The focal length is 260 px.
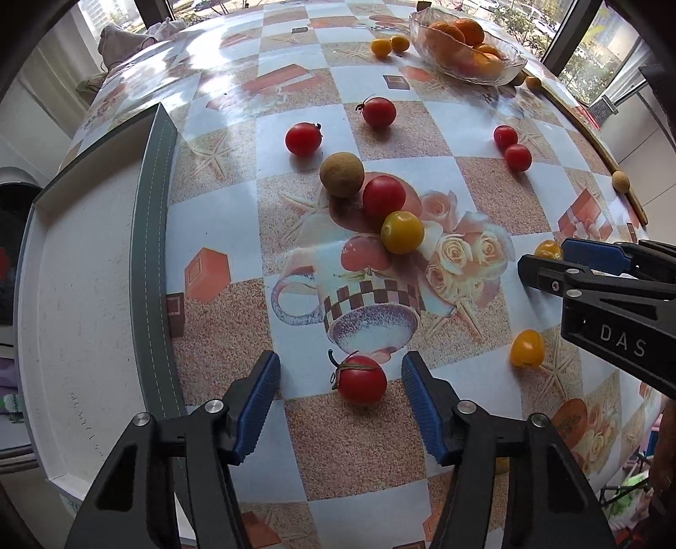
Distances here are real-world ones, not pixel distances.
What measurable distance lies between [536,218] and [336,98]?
17.4 centimetres

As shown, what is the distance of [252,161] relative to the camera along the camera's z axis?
148 mm

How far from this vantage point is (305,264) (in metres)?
0.133

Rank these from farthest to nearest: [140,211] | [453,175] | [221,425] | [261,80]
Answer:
[261,80], [453,175], [140,211], [221,425]

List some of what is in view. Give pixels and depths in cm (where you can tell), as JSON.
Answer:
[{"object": "brown longan", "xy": [342, 175], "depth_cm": 12.4}, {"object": "yellow tomato", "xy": [402, 232], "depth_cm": 12.0}, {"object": "stem", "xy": [338, 366]}]

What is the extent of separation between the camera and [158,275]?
0.122 m

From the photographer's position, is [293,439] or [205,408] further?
[293,439]

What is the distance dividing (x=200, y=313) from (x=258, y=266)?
0.138 ft

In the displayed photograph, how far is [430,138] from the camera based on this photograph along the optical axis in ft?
0.508

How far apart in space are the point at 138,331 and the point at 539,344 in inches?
7.96

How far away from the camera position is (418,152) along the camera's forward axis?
0.151m

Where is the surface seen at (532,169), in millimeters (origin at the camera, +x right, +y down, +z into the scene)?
(158, -98, 154)

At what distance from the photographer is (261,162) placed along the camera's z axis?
0.148 m

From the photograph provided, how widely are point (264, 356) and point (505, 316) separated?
13.2 centimetres

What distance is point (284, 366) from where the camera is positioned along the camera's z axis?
0.123 meters

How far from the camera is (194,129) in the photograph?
0.517 feet

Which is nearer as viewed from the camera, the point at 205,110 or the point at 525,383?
the point at 525,383

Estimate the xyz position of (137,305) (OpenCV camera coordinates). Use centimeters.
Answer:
(-9.6, 0.8, 9.7)
